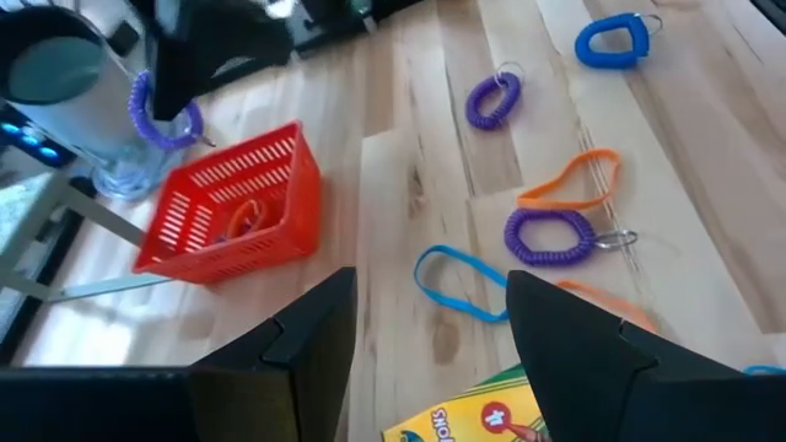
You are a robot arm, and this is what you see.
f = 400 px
If a robot asked for the item further right, in the camera's view, chose wrongly, which did it take, the blue coil or the yellow packet at (473, 419)? the yellow packet
Should a rope on the blue coil be pulled leftwards to centre it in the frame? yes
Which half of the frame is the better place to drop a tool that must not touch the red basket at (235, 203), right or left? right
If this were one lens of a stereo pair, which would show the smaller disparity between left and right images: the yellow packet at (473, 419) or the blue coil? the blue coil
To tow the red basket at (235, 203) toward the nearer side edge of the picture, do you pull it right? no
